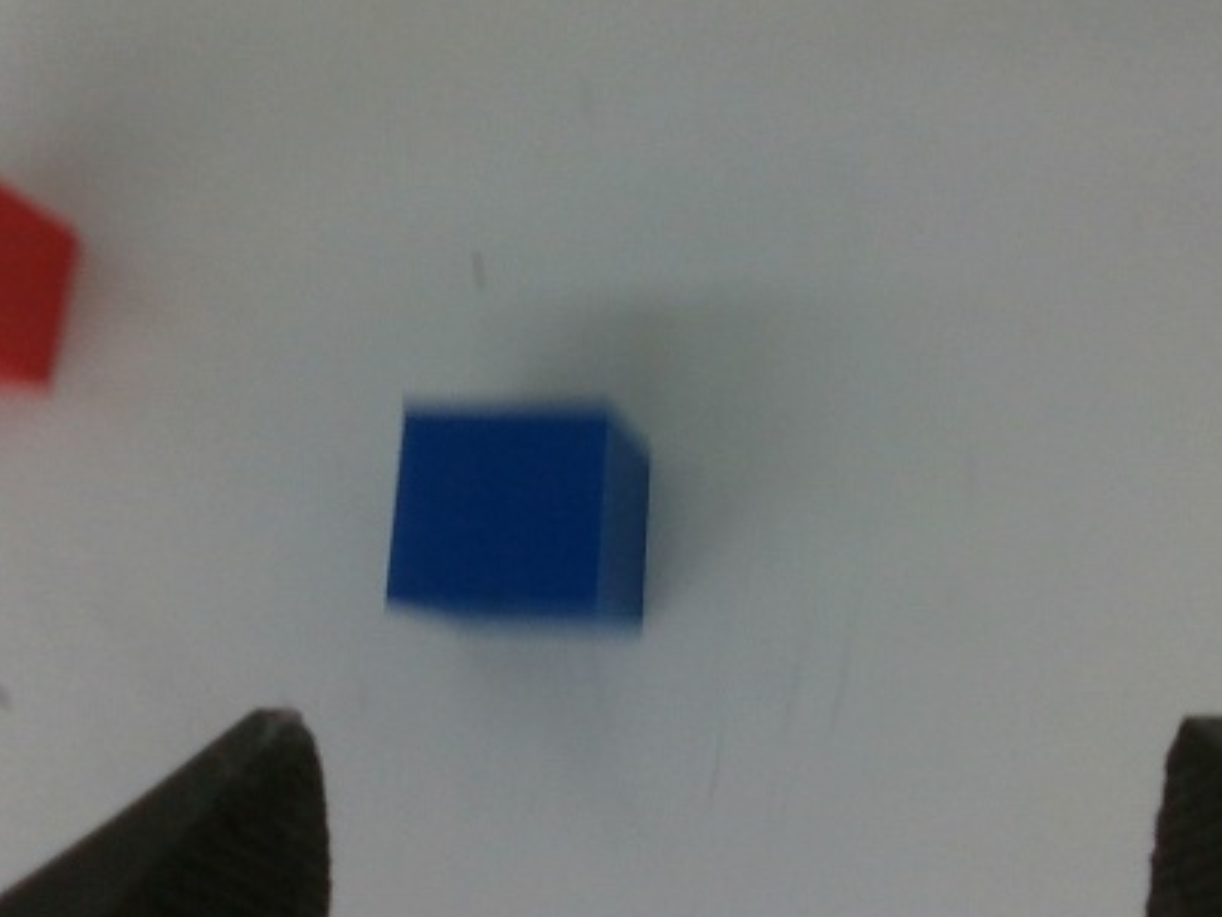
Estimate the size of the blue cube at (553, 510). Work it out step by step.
Actual size ≈ 6.3 cm
Opposite edges: (398, 501), (647, 517)
Size in pixels = √((647 − 398)² + (517 − 501)²) = 250 px
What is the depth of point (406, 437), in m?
0.317
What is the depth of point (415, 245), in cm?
38.6
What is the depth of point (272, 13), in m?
0.415
